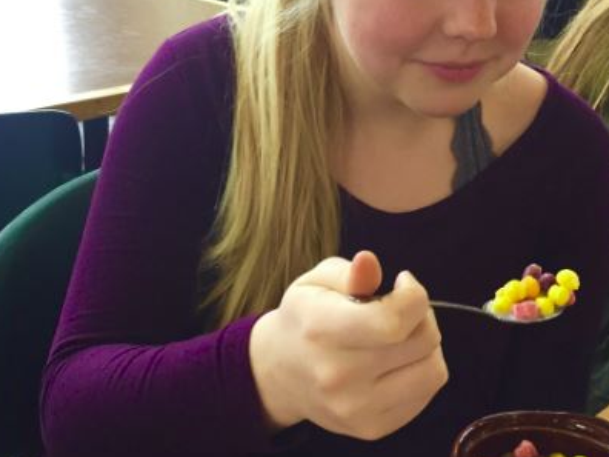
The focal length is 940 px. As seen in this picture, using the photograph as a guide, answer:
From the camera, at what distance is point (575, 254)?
1.01 metres

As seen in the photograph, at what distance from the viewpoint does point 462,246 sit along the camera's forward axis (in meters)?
0.95

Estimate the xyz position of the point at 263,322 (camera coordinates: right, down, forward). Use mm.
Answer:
(-31, 70, 711)

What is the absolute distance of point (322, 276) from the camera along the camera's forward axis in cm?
65

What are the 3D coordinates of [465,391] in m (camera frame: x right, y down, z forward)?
(0.17, 0.17, 1.01)

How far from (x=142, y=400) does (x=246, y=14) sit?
401 mm

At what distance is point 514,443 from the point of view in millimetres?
683

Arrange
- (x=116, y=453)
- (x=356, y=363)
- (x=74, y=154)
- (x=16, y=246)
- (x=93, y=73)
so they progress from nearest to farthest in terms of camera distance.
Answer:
(x=356, y=363), (x=116, y=453), (x=16, y=246), (x=74, y=154), (x=93, y=73)

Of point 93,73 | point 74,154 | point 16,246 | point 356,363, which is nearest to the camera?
point 356,363

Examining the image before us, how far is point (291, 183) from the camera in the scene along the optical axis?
0.89 meters

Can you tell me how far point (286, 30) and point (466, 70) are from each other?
0.65ft

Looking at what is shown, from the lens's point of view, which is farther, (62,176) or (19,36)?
(19,36)

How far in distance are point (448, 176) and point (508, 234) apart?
9cm

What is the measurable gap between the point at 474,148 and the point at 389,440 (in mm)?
312

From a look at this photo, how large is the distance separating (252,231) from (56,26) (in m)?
1.40

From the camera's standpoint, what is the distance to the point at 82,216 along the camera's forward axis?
1.04 meters

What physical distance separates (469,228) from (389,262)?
9 centimetres

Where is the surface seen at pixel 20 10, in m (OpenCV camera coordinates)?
(-0.69, -0.53, 2.25)

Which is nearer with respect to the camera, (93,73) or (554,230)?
(554,230)

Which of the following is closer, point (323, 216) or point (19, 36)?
point (323, 216)

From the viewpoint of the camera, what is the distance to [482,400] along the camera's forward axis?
103 centimetres

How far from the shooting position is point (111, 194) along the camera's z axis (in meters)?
0.88

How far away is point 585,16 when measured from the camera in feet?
4.42
